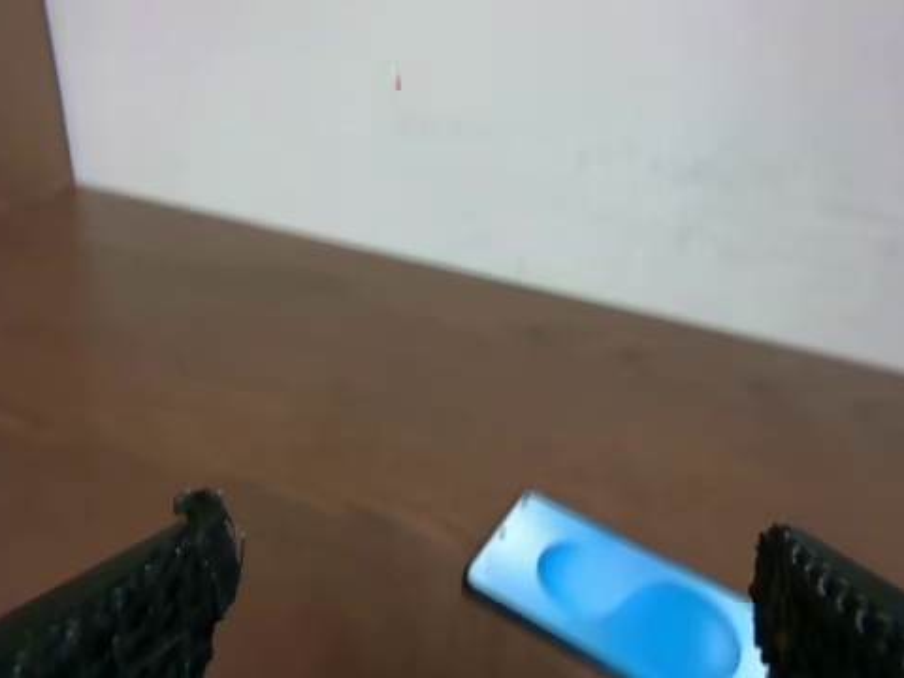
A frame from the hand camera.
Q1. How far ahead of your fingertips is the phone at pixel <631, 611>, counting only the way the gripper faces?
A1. 137 millimetres

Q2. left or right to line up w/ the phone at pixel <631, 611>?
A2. right

